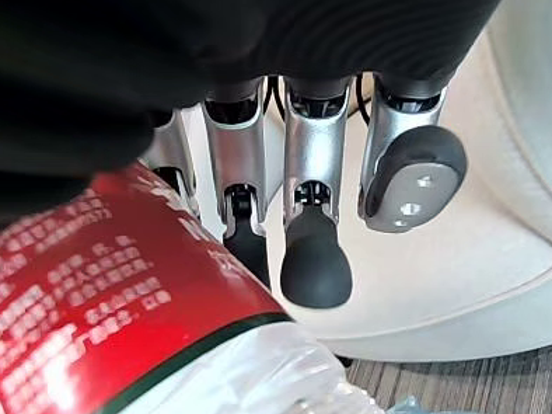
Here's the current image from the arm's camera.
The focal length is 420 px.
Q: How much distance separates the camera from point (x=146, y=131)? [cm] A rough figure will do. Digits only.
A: 6
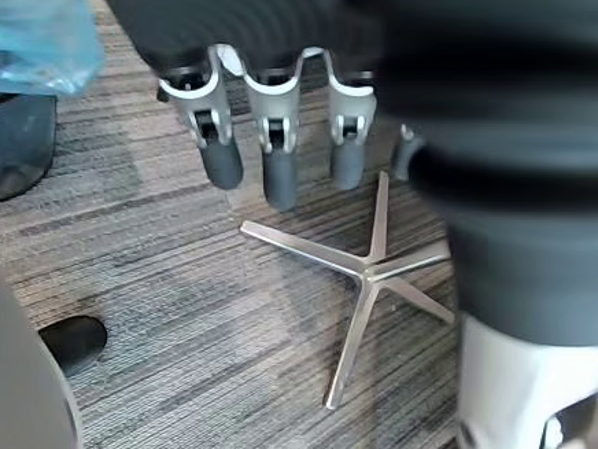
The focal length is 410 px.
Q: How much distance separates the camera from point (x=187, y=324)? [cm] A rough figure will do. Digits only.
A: 59
